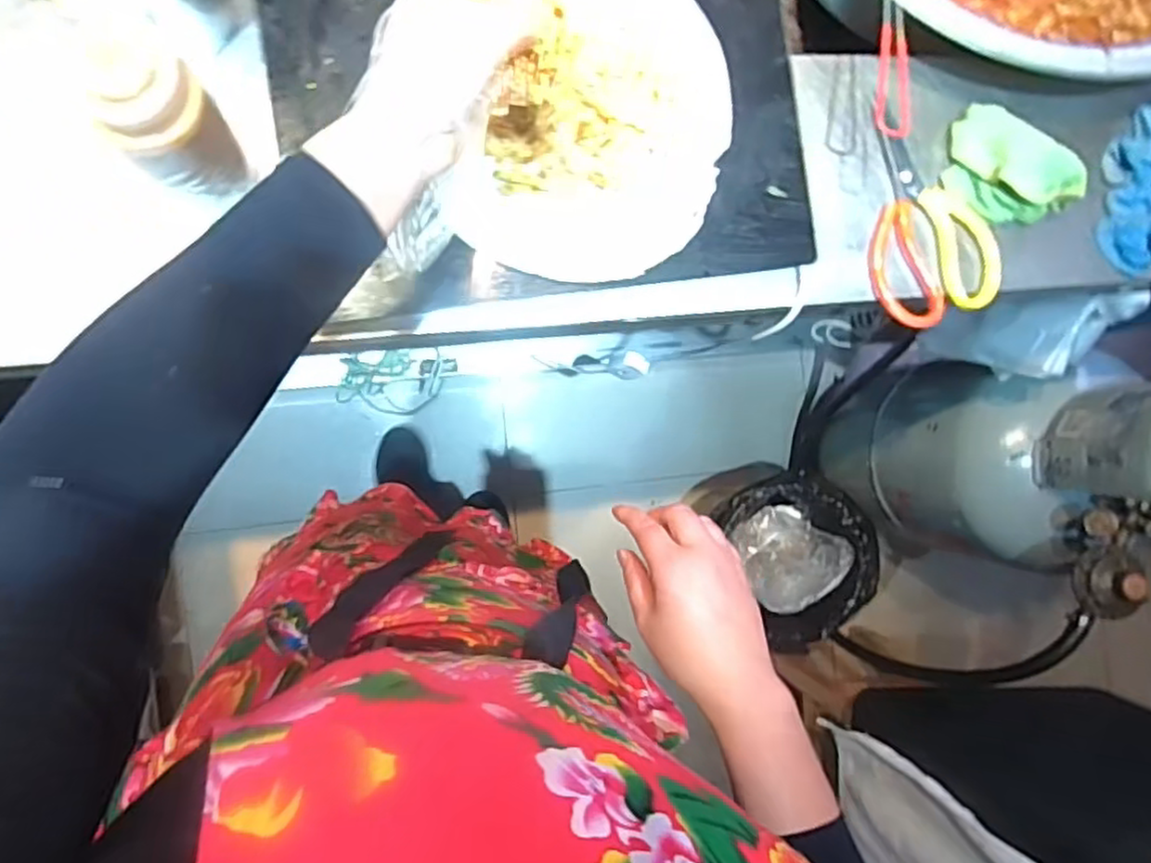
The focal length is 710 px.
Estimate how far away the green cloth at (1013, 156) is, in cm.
57.8
